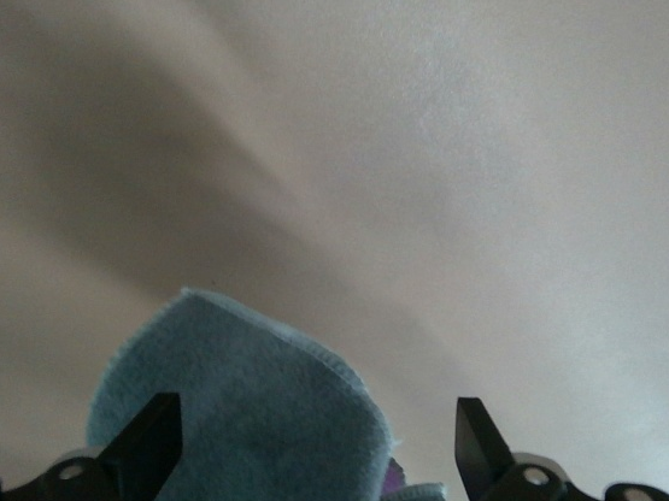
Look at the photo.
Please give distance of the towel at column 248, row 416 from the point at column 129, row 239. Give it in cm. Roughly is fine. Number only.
17
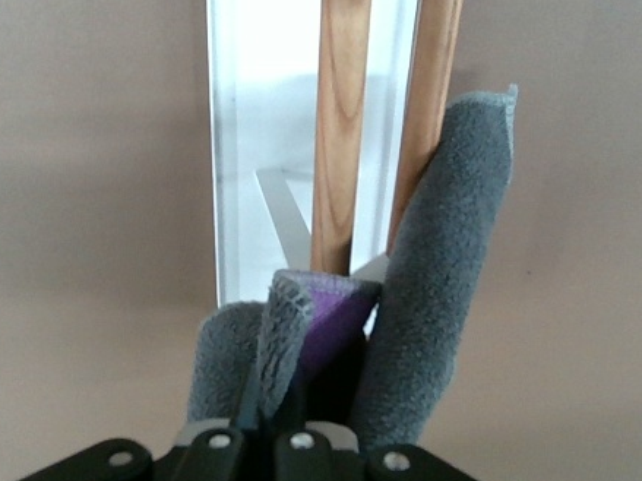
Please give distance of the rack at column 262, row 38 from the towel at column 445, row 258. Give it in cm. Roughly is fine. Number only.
15
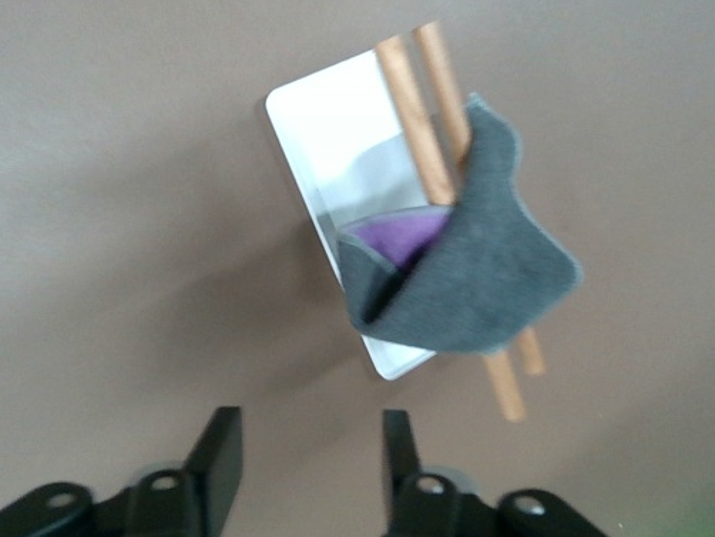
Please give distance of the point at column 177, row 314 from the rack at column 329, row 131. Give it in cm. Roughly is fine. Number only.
17
